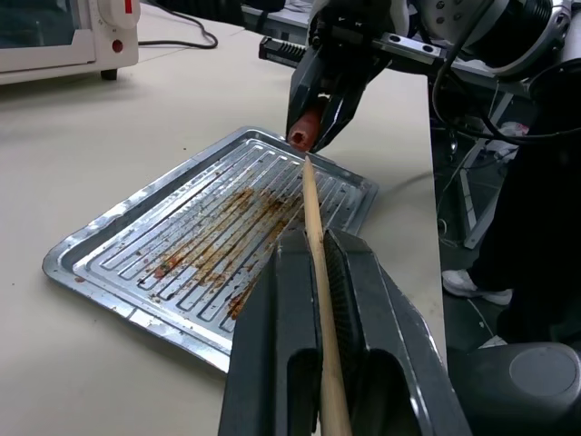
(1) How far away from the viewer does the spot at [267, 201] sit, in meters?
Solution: 0.269 m
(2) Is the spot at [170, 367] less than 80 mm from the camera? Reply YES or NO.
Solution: NO
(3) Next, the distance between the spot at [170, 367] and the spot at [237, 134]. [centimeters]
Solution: 22.9 cm
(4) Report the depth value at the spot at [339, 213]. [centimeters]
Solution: 27.5 cm
